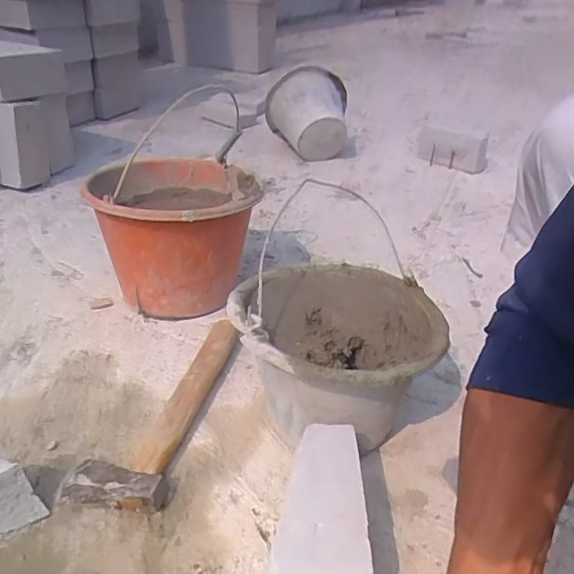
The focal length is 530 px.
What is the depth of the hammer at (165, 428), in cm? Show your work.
Edge pixels: (230, 322), (57, 502)
True size across the view ≈ 32.5 cm
Size in pixels = √((230 - 57)² + (502 - 322)²) = 250 px
Distance = focal length × true size / size in pixels = 530 × 32.5 / 250 = 68.9 cm
